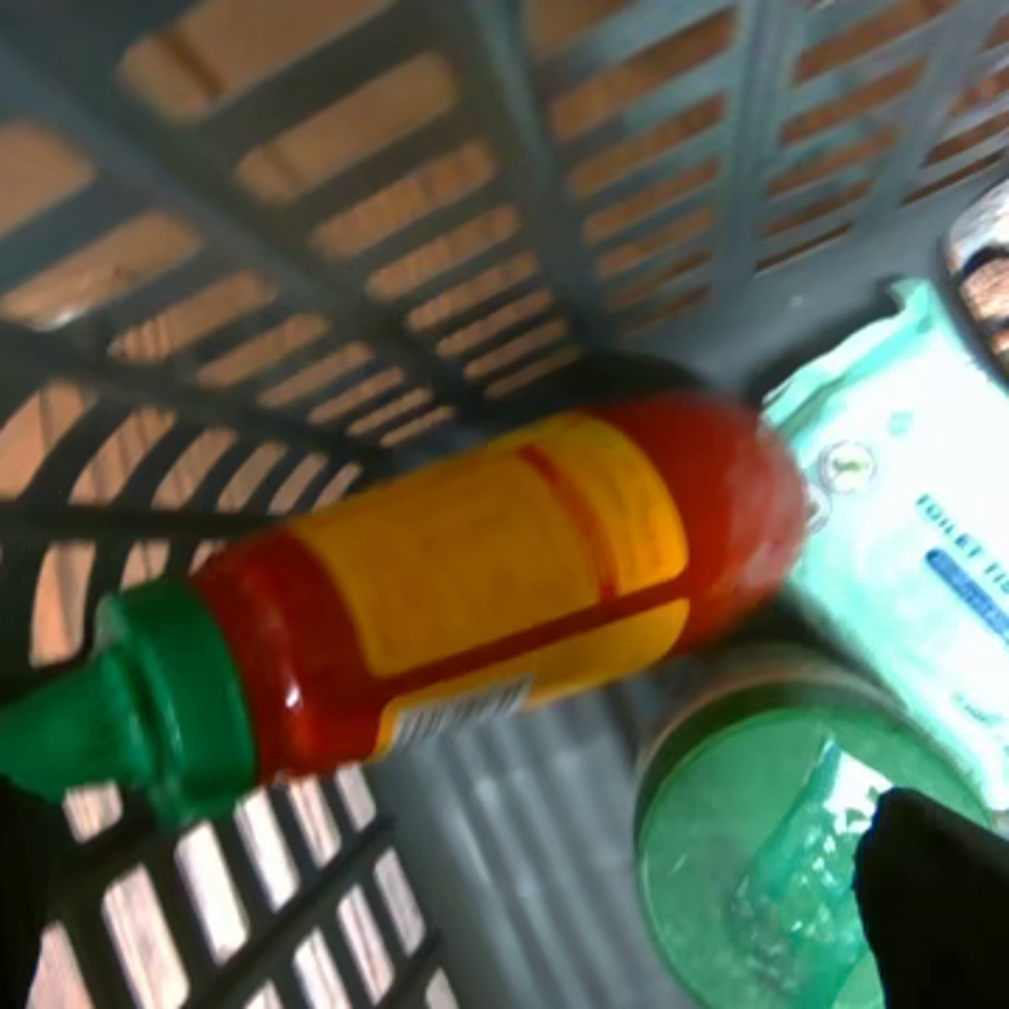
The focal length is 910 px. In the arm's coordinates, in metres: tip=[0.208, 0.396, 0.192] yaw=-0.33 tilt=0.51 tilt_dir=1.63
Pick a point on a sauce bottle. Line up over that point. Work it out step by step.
Sauce bottle: pixel (494, 584)
Where the gripper would land: (524, 699)
Error right in the image: about -0.004 m
Error up in the image: about 0.021 m
Image right, in the arm's axes = (cos(yaw), sin(yaw)) = (cos(-0.33), sin(-0.33)) = (0.946, -0.324)
Image up, in the arm's axes = (-sin(yaw), cos(yaw)) = (0.324, 0.946)
Move = error right * image right + error up * image up = -0.004 * (0.946, -0.324) + 0.021 * (0.324, 0.946) = (0.003, 0.021) m
Goal = tip + move = (0.208, 0.396) + (0.003, 0.021) = (0.211, 0.417) m
Distance to move = sqrt(0.003^2 + 0.021^2) = 0.021 m
Lined up before moving (within 0.02 m)? 0.021 >= 0.02, so no
